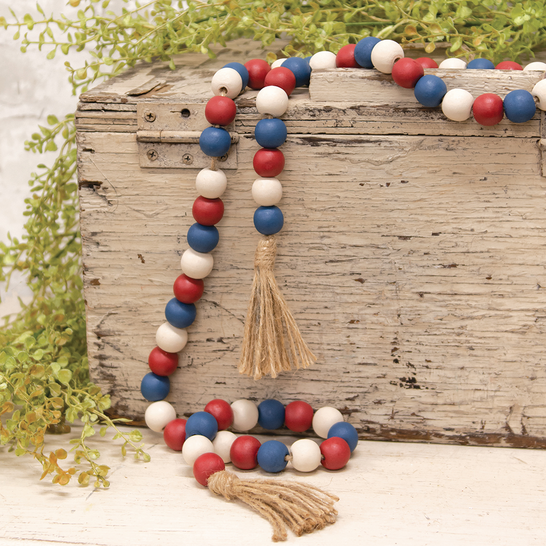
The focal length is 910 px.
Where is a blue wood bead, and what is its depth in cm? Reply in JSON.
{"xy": [272, 456], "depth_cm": 56.3}
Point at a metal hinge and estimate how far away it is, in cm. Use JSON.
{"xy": [177, 136], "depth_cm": 58.4}
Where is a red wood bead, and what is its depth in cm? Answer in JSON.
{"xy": [207, 467], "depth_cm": 55.6}
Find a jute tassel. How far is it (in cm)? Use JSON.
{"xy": [270, 322], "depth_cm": 57.9}
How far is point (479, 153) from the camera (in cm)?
57.2
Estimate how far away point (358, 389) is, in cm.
60.8
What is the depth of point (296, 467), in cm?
57.0
